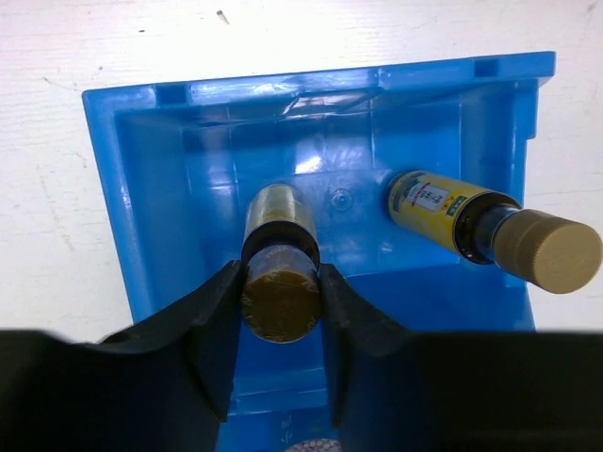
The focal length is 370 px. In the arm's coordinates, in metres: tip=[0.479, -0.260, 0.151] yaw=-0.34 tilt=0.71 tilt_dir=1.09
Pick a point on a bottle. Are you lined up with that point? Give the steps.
Bottle: at (553, 251)
Going straight down, the gripper lands at: (281, 271)
Gap right in the picture: about 0.098 m
Gap up in the picture: about 0.011 m
Picture right, in the arm's axes = (cos(yaw), sin(yaw)) = (cos(-0.34), sin(-0.34)) = (0.943, -0.333)
Picture up, in the arm's axes = (-sin(yaw), cos(yaw)) = (0.333, 0.943)
Move = gap right * picture right + gap up * picture up = 0.098 * (0.943, -0.333) + 0.011 * (0.333, 0.943) = (0.096, -0.022) m
Goal = tip + move = (0.479, -0.260) + (0.096, -0.022) = (0.575, -0.282) m
Length of the move = sqrt(0.096^2 + (-0.022)^2) = 0.098 m
Lined up (within 0.02 m)? 0.098 >= 0.02, so no
